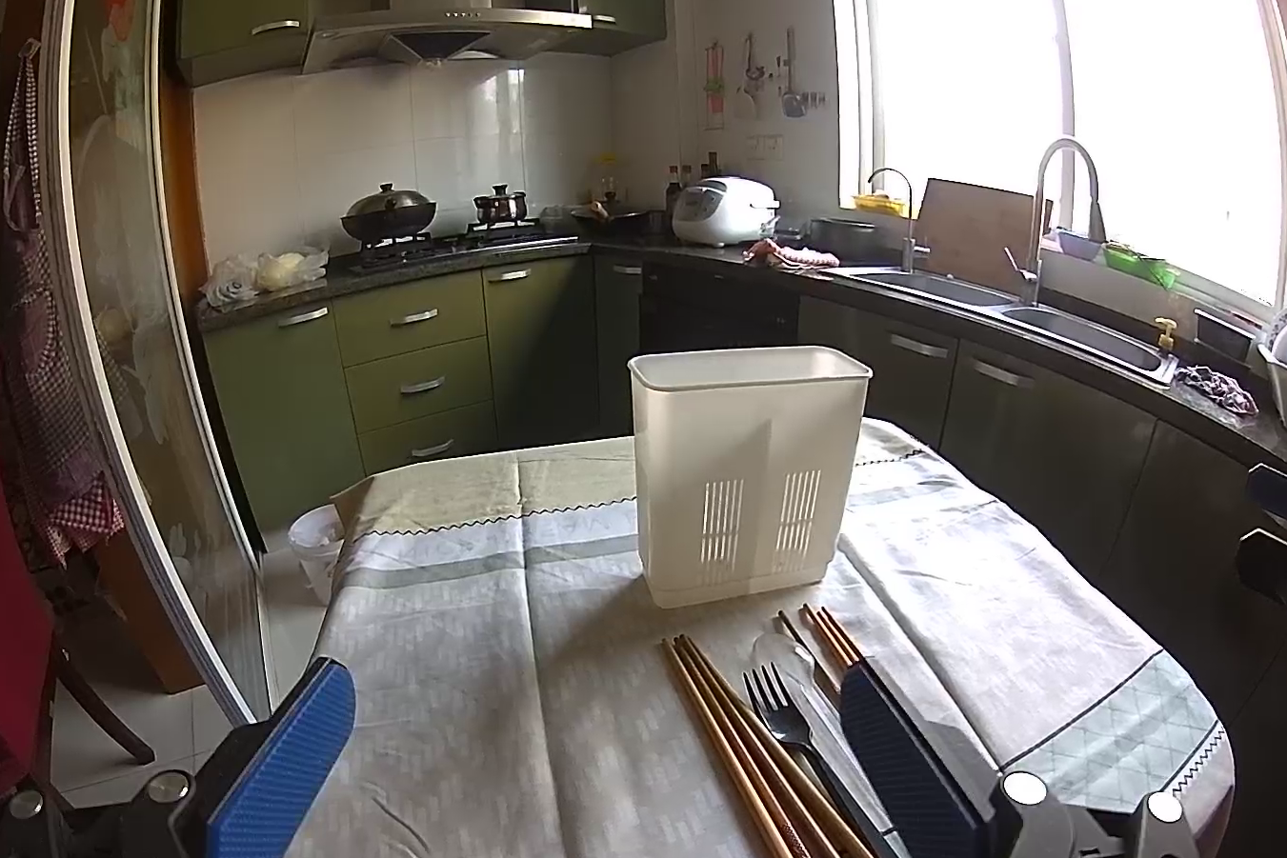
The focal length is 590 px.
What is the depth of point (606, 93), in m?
2.107
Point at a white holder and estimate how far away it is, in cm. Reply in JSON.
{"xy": [747, 469], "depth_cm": 33.7}
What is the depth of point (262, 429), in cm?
153.5
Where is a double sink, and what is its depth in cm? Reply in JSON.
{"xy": [1076, 330], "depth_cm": 93.7}
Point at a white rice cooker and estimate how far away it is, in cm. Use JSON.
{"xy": [723, 209], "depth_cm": 151.6}
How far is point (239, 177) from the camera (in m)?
1.558
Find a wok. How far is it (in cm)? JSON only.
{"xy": [389, 211], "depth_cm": 157.1}
